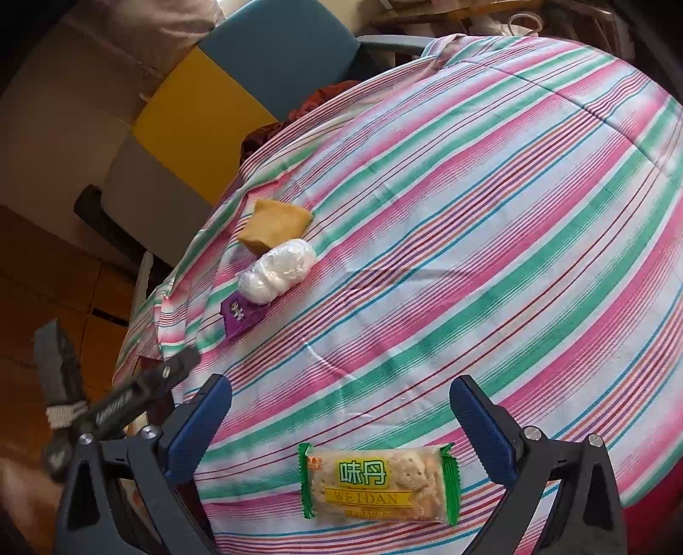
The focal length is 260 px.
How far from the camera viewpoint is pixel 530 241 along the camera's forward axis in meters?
0.142

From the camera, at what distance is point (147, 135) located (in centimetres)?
57.6

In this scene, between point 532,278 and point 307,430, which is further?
point 307,430

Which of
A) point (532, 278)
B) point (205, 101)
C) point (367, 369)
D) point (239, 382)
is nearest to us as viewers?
point (532, 278)

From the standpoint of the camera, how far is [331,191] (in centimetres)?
27.0

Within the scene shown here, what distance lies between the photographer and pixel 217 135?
0.654 meters

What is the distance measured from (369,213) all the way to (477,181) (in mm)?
102

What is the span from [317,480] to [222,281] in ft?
0.833

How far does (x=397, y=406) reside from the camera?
0.158 metres

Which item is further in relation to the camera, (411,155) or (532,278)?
(411,155)

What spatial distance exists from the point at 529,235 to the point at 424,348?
11.0 centimetres

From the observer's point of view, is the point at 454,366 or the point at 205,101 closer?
the point at 454,366

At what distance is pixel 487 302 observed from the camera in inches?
5.85

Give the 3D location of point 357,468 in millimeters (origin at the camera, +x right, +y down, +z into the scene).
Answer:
(10, 102, 134)

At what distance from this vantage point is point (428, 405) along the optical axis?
147 millimetres

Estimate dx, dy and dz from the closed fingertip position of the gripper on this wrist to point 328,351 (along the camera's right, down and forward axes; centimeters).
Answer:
(-1.0, 0.5, 7.3)

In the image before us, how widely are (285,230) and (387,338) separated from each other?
0.150m

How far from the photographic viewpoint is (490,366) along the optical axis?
134 mm

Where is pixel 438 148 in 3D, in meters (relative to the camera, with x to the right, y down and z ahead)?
(0.095, -0.145, 0.210)

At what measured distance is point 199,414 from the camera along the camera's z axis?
3.11 inches

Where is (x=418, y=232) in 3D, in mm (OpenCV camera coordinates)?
(62, -52, 194)

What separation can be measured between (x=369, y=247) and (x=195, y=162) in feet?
2.681

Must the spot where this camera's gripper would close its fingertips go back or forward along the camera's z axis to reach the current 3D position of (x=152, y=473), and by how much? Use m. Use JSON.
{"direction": "back", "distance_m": 0.085}

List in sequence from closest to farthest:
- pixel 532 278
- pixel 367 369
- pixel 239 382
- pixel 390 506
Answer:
pixel 390 506, pixel 532 278, pixel 367 369, pixel 239 382

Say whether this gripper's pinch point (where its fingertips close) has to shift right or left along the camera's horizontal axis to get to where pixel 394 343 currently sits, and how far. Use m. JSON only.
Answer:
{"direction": "right", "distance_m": 0.036}

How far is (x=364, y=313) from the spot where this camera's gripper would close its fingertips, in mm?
75

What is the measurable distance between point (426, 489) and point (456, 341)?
0.302ft
